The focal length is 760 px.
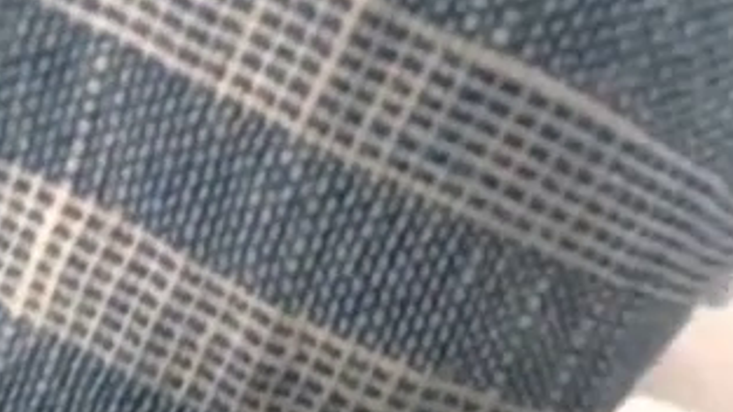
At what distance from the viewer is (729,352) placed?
228 mm

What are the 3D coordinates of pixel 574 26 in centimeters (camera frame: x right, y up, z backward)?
(1.5, 1.3, -5.6)

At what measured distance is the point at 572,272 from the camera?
0.198ft

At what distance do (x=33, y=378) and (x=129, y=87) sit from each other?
0.03m

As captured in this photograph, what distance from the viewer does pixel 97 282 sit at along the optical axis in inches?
2.37

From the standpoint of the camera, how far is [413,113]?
0.187ft

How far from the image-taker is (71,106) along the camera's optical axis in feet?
0.19

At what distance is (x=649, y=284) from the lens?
63 millimetres

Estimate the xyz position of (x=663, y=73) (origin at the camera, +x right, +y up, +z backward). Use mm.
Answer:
(23, 10, -58)

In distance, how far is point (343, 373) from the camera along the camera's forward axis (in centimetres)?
6.1

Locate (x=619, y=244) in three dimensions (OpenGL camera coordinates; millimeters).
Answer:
(20, -3, -61)

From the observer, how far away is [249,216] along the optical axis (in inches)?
2.30

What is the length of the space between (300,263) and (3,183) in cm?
2.5

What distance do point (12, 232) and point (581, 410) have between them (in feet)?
0.16

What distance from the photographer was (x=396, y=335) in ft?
0.20

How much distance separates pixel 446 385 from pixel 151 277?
25mm
